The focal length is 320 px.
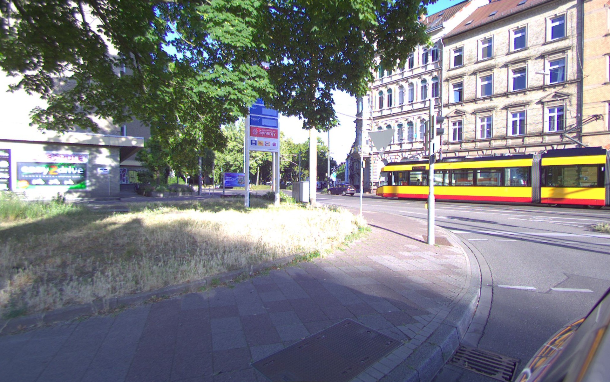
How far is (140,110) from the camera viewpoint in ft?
25.9

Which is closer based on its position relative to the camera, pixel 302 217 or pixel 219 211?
pixel 302 217

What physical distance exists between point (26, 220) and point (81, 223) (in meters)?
1.39

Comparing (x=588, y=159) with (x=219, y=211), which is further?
(x=588, y=159)

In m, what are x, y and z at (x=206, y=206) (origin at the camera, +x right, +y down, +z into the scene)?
(-4.07, 0.79, 13.68)

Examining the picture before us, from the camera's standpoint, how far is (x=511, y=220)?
39.9 ft

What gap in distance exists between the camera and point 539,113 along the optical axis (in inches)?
1038

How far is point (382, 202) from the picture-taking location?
22.3 metres

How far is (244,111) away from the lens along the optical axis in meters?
5.75

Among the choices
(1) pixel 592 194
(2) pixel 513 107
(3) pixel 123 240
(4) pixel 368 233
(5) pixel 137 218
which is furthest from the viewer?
(2) pixel 513 107

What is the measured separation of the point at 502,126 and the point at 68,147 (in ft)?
112

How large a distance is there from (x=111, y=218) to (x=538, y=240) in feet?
38.7

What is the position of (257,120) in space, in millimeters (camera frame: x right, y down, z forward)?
(-2070, -3029, 14890)

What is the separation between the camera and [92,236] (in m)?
6.29

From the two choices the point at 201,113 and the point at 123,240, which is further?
the point at 201,113

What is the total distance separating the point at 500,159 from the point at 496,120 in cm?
936

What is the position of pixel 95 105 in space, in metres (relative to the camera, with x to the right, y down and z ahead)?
(-6.82, -2.62, 10.49)

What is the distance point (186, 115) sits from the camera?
9294 millimetres

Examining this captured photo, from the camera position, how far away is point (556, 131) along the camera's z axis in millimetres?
25502

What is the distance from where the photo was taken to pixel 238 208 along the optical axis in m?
13.5

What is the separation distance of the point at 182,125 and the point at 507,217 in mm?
13079

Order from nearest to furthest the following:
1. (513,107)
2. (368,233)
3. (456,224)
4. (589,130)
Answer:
(368,233), (456,224), (589,130), (513,107)

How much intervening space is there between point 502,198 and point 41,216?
2462 centimetres
